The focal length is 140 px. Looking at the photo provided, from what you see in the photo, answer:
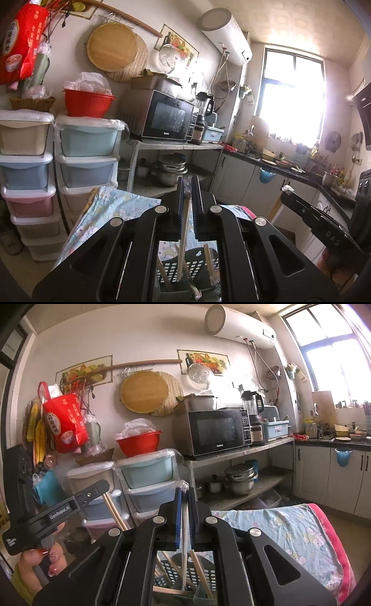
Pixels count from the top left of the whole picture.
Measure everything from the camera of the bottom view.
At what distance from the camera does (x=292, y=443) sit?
1.123 m

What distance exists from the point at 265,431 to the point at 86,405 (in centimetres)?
145.9

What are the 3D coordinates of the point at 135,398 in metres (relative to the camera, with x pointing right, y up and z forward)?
(-0.366, 0.433, 0.962)

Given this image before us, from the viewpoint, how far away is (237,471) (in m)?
0.989

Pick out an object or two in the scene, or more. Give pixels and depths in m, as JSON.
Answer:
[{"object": "microwave", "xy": [215, 432], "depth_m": 0.841}, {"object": "red bowl", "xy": [138, 444], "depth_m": 0.746}]

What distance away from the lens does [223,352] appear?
1206mm

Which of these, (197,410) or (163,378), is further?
(163,378)

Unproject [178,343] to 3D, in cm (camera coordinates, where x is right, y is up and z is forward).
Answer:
(-5.3, 108.7, 105.2)

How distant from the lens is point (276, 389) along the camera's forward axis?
52.01 inches

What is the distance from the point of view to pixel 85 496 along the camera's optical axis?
0.131 meters

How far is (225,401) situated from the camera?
4.077 ft

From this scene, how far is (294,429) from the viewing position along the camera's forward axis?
129.4 cm

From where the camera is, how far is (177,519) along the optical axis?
80 millimetres

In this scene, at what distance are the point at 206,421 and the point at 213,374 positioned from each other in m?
0.715

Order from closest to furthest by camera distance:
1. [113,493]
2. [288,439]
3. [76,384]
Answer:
[113,493], [76,384], [288,439]

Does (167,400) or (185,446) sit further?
(167,400)

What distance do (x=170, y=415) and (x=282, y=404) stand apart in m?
1.373

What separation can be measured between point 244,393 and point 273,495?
3.037 ft
